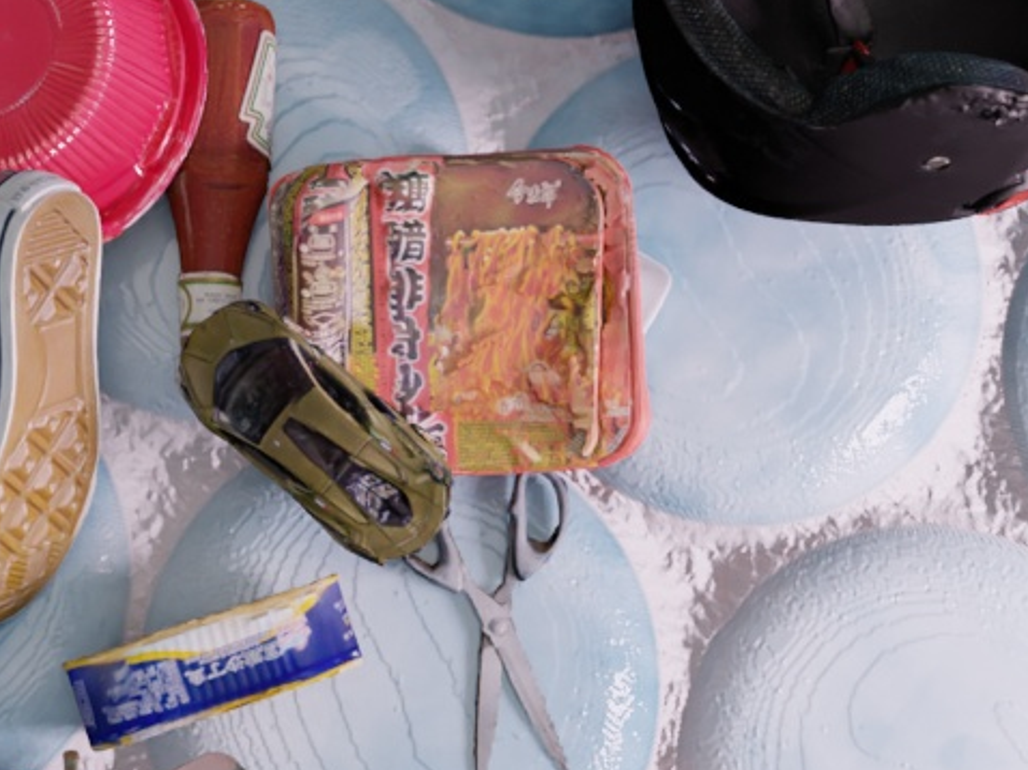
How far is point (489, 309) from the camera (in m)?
0.98
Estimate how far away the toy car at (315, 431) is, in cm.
97.4
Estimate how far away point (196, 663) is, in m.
0.98
